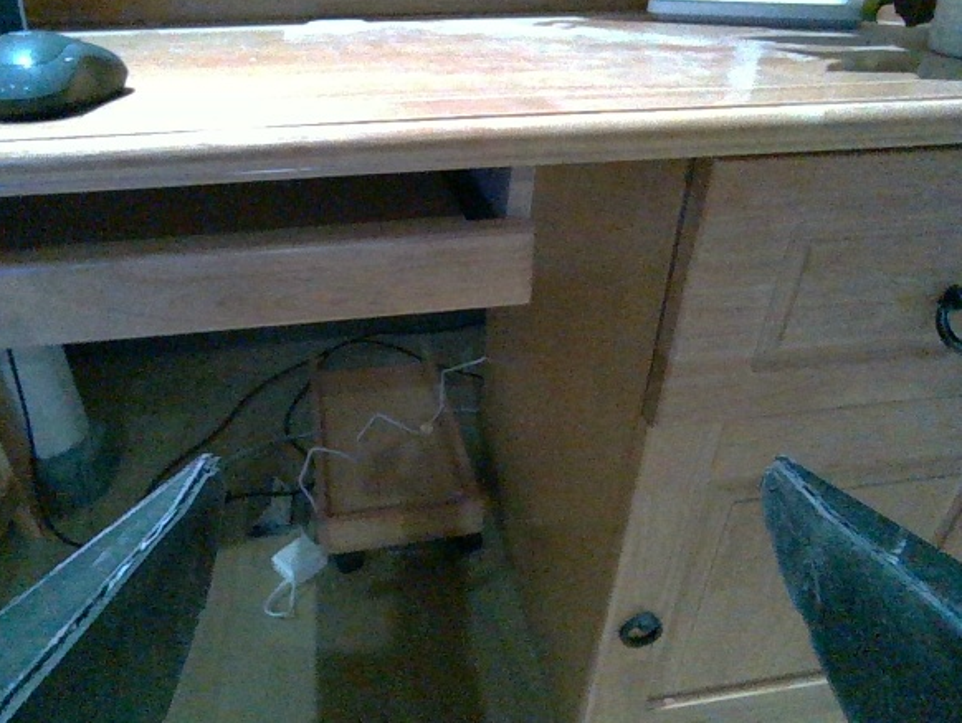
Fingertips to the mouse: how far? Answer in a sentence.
The mouse is located 336 mm from the end effector's fingertips.
